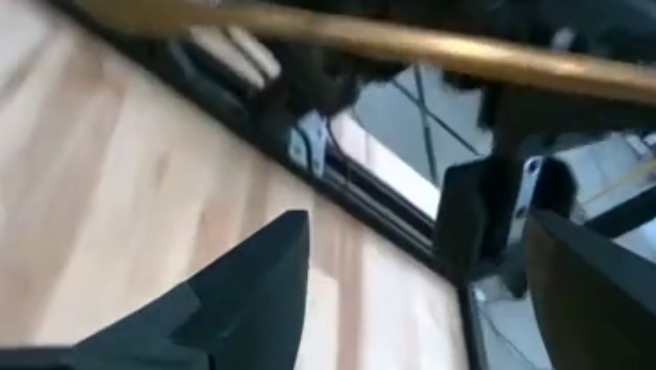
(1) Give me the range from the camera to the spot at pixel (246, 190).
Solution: 60 cm
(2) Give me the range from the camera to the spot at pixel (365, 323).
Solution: 63 cm
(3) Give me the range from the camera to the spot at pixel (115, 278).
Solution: 44 cm
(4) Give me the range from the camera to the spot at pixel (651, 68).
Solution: 15 cm
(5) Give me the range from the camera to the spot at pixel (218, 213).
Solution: 55 cm
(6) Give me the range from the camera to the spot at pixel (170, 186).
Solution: 52 cm
